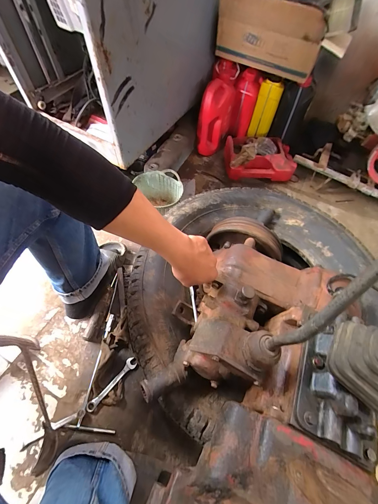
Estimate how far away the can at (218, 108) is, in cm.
103.6
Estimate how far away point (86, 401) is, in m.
0.67
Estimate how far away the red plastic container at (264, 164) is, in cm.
103.8
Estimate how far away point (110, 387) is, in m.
0.65
